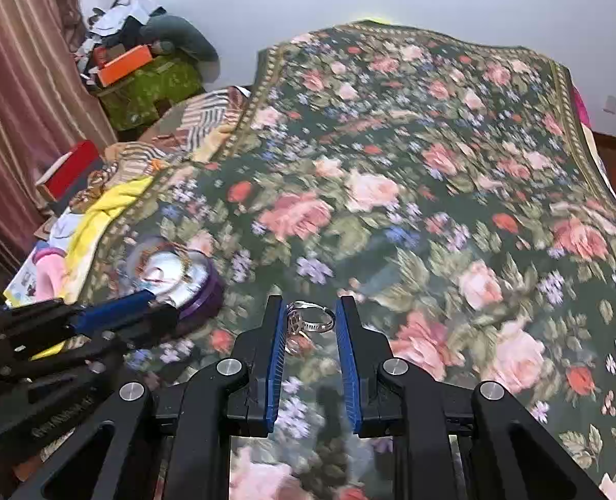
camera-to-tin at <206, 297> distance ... 0.24 m
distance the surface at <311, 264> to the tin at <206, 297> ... 0.09 m
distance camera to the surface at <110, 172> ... 0.82 m
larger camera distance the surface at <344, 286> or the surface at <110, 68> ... The surface at <110, 68>
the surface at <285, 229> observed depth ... 0.27 m
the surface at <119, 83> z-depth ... 1.21 m
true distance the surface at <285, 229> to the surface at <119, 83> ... 1.53 m
